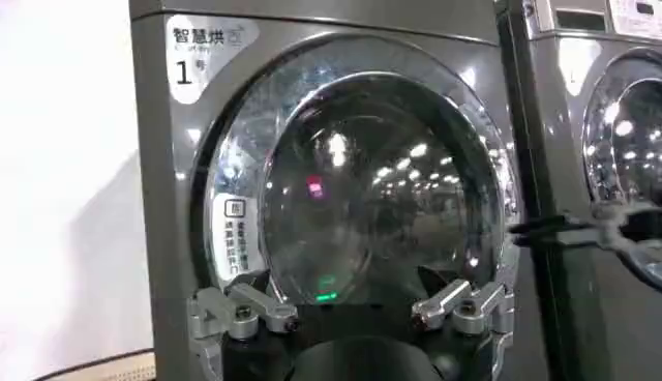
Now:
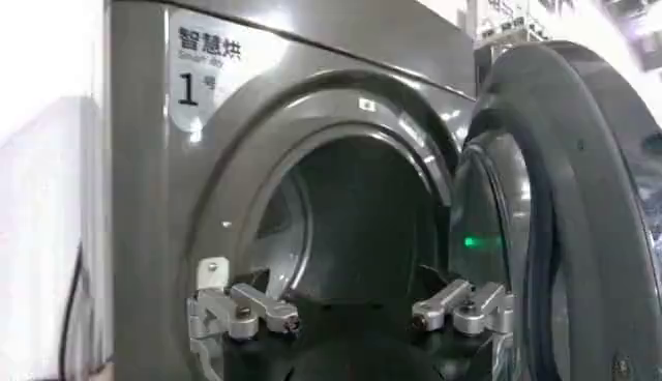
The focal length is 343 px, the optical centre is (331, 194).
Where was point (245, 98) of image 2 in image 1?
[232, 72]
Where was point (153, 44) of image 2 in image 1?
[157, 44]
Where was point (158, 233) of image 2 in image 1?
[171, 179]
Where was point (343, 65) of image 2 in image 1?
[325, 31]
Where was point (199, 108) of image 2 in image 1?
[193, 85]
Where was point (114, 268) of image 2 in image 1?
[144, 207]
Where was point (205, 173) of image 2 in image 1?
[203, 133]
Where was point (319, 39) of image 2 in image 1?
[296, 15]
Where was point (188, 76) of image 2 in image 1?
[183, 62]
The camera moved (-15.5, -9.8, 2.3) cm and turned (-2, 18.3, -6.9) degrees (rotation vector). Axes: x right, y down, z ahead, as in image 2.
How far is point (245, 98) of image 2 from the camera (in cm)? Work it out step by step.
Match in image 1: (232, 72)
Lens distortion: small
With the camera's turn undone = (232, 72) rotated by (2, -18.3, 6.9) degrees = (114, 18)
Shift in x = 114 - 245 = -131 px
Pixels from centre = 114 - 331 = -217 px
Depth = (focal length · move right - pixels from centre · move ahead) / shift = (343 · (-15.5) - (-217) · 2.3) / (-131) = (-5316.5 - (-499.1)) / (-131) = -4817.4 / (-131) = 36.8 cm
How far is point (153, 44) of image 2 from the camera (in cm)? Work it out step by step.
Match in image 1: (157, 44)
Lens distortion: small
With the camera's turn undone = (157, 44) rotated by (2, -18.3, 6.9) degrees = (9, -45)
Shift in x = 9 - 153 = -144 px
Pixels from centre = 9 - 331 = -322 px
Depth = (focal length · move right - pixels from centre · move ahead) / shift = (343 · (-15.5) - (-322) · 2.3) / (-144) = (-5316.5 - (-740.6)) / (-144) = -4575.9 / (-144) = 31.8 cm
